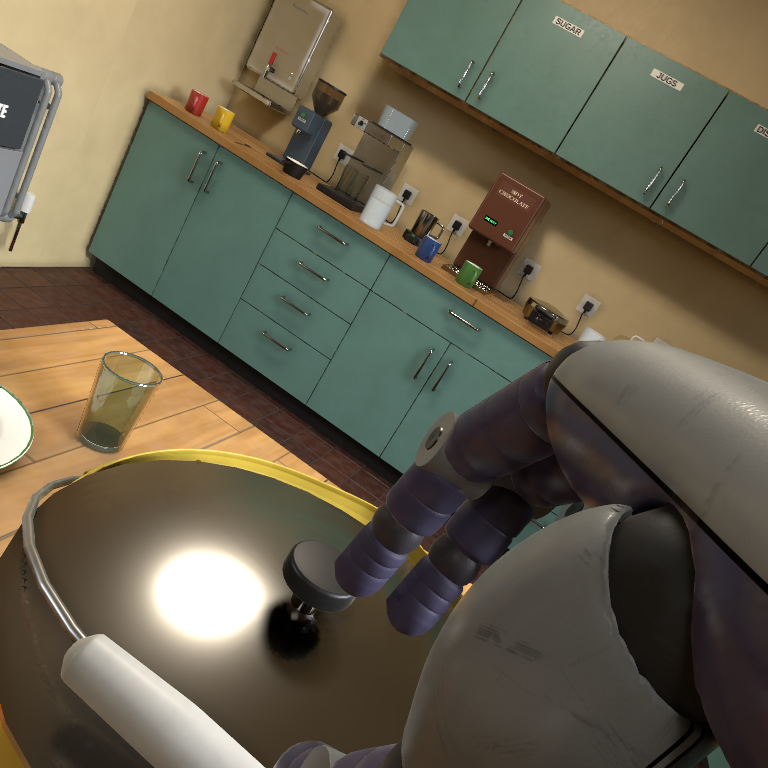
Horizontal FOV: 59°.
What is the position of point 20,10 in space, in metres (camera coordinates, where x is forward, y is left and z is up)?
(2.258, 1.217, 1.251)

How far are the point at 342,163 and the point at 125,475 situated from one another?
3.191m

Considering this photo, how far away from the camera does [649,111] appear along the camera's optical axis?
2.625m

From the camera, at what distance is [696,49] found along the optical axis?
2801 millimetres

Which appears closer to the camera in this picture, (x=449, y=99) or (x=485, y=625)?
(x=485, y=625)

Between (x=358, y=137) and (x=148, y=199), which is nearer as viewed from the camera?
(x=148, y=199)

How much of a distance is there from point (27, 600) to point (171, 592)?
0.056 meters

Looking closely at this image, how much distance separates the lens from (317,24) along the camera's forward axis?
315.3 centimetres

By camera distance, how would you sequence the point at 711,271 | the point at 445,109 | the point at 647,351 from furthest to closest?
the point at 445,109, the point at 711,271, the point at 647,351

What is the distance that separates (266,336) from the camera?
115.11 inches

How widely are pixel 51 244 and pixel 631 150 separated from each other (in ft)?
8.215

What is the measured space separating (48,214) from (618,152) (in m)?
2.388

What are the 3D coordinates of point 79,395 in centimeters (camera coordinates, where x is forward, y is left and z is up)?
(91.1, 41.1, -1.6)

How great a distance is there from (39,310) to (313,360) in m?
1.107

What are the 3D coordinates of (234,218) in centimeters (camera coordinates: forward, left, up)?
(292.5, 64.8, 71.8)

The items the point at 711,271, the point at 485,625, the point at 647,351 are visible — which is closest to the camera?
the point at 485,625

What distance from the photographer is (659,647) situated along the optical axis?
0.239 feet

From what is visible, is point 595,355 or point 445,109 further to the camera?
point 445,109

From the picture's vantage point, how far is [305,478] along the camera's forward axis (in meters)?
0.484

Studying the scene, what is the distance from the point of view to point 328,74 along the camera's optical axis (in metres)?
3.304

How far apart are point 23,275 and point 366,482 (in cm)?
170.5

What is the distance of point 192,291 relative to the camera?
120.04 inches

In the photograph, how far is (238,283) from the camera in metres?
2.969
